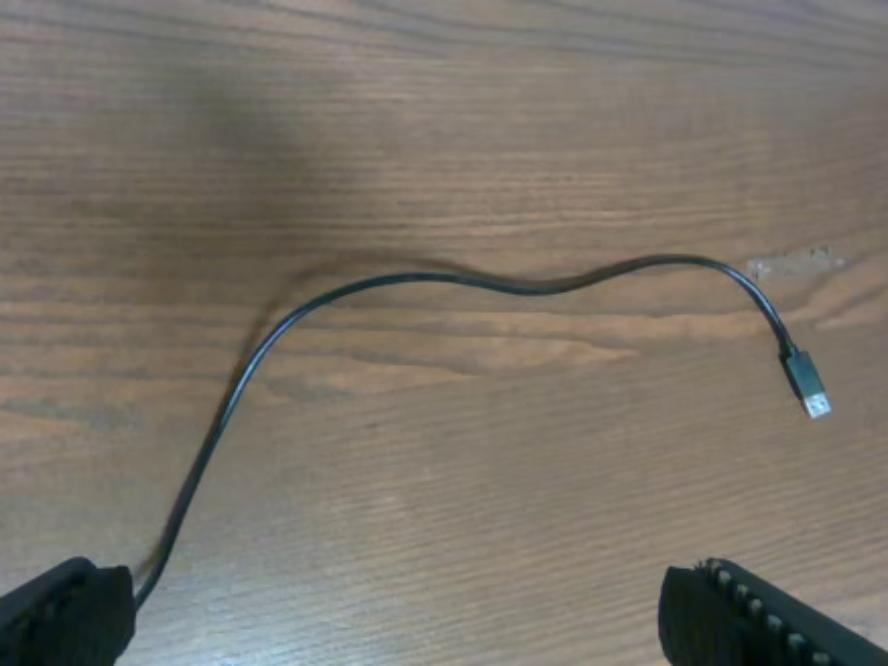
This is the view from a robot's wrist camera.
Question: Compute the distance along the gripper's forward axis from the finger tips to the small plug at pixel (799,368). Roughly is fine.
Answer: Around 29 cm.

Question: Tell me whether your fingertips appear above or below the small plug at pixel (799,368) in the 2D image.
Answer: Below.

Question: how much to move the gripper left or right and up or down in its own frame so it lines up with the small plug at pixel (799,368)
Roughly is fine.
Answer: 25 cm to the right, 11 cm down.

